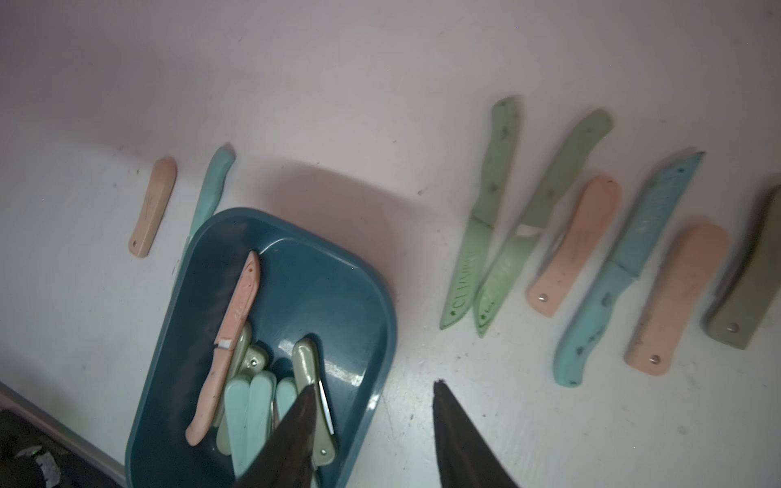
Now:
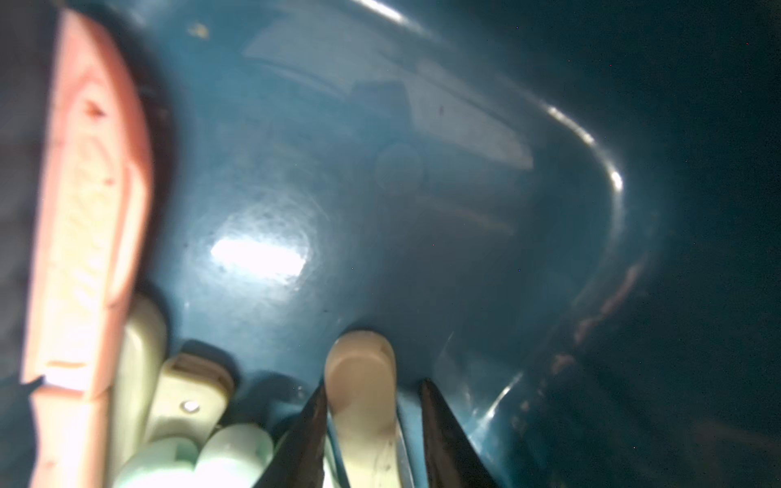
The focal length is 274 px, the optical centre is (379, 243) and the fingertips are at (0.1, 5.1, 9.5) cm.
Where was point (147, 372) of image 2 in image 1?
[244, 347]
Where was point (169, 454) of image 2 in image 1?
[243, 378]
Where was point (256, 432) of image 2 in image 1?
[272, 374]
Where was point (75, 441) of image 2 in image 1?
[219, 366]
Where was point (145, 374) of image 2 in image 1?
[243, 348]
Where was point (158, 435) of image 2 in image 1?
[241, 373]
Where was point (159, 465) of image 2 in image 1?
[239, 380]
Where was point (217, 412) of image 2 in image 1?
[262, 365]
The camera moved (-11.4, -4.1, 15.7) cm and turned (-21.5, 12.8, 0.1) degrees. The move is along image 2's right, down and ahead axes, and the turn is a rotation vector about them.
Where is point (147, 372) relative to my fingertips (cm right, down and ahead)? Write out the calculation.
Match in image 1: (244, 347)
Lens distortion: small, but non-square pixels can throw off triangulation
Depth by eye: about 8.6 cm
Right of the camera: about -7.3 cm
Down from the camera: about 3.8 cm
From the fingertips = (right, down, depth) - fingertips = (-7.3, 3.8, 8.6) - (0.1, 5.1, 9.5) = (-7.4, -1.3, -0.9) cm
Between the fingers? no
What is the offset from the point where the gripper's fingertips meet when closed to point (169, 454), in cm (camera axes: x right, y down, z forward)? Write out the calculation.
Match in image 1: (243, 378)
Lens distortion: small
Corrected for the turn = (243, 378) rotated by (21.5, -12.8, -0.1) degrees = (177, 276)
Shift in y = 276 - 454 = -178 px
Pixels from centre = 276 - 243 = 33 px
Depth = (focal length * move down - pixels from centre * move ahead) / shift = (274 * (-4.1) - 33 * 15.7) / (-178) = (-1123.4 - 518.1) / (-178) = -1641.5 / (-178) = 9.2 cm
Right of the camera: about -7.1 cm
Down from the camera: about 6.6 cm
From the fingertips = (right, down, depth) - fingertips = (-7.1, 6.6, 9.2) - (0.1, 5.1, 9.5) = (-7.2, 1.5, -0.3) cm
Between the fingers? no
